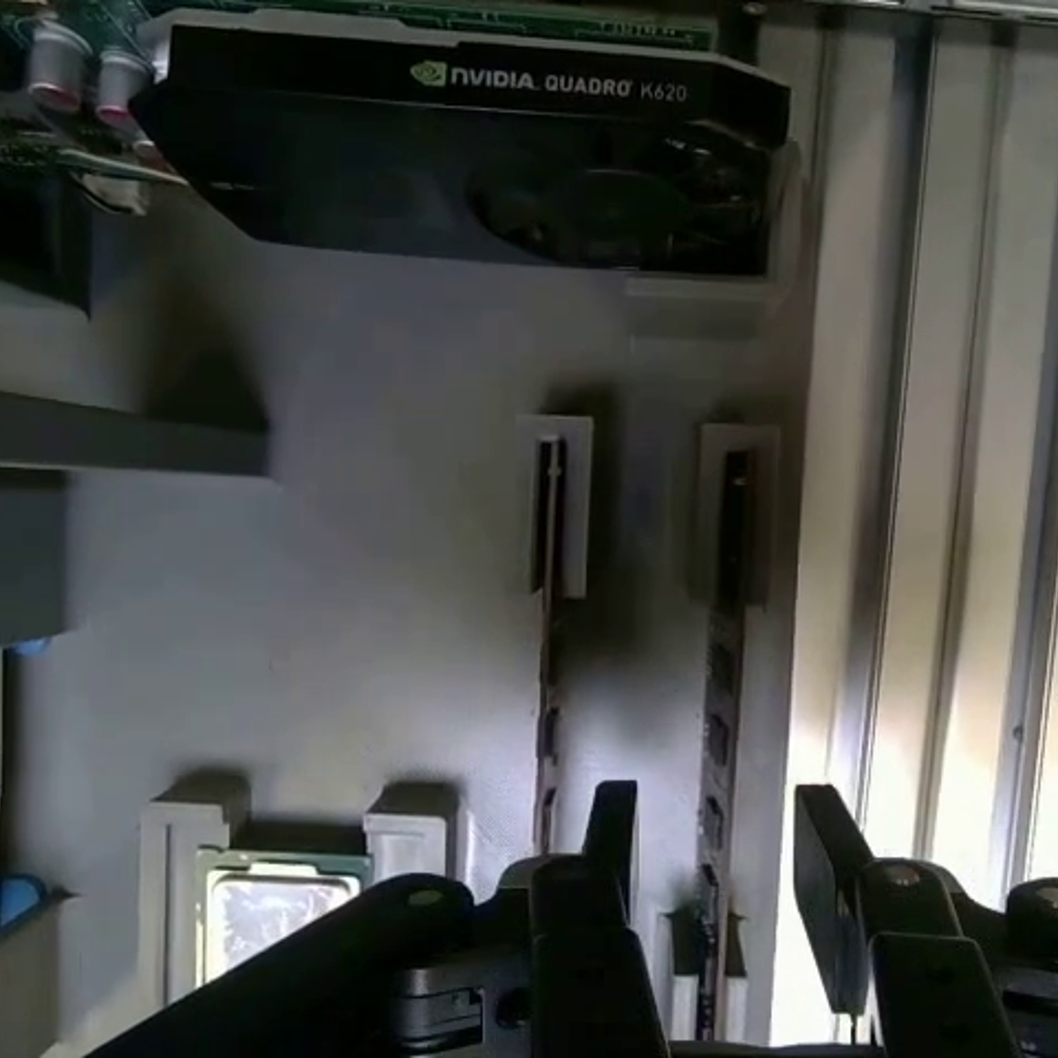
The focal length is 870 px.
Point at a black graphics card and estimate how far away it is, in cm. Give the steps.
Pixel: (481, 157)
Opposite edges: (132, 112), (772, 177)
Size in pixels = √((772 − 132)² + (177 − 112)²) = 643 px
Physical size ≈ 9.0 cm
Distance from the camera = focal length × physical size / size in pixels = 870 × 9.0 / 643 = 12.2 cm
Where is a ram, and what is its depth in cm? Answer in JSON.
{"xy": [726, 660], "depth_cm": 18.3}
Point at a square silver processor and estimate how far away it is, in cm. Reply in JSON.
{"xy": [285, 909], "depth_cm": 18.3}
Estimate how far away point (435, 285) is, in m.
0.19
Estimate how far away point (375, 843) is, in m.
0.18
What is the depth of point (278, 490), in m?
0.19
